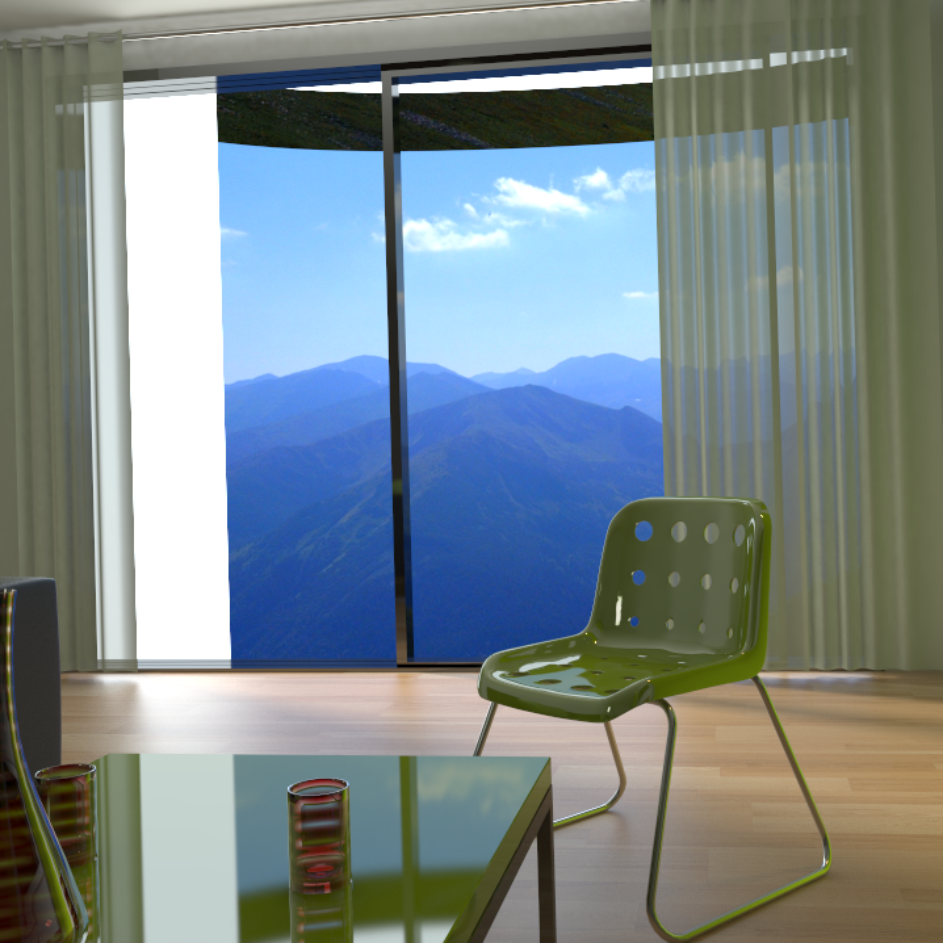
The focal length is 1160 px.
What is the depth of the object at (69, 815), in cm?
154.2
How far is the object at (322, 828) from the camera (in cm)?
143.8
